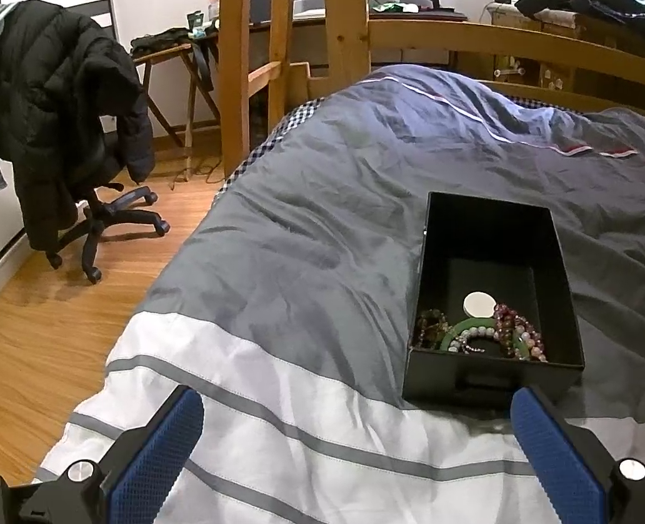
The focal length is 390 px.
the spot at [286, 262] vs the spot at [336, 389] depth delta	3.5 inches
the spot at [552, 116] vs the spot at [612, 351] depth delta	14.2 inches
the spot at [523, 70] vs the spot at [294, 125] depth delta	24.8 inches
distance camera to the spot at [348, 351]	11.4 inches
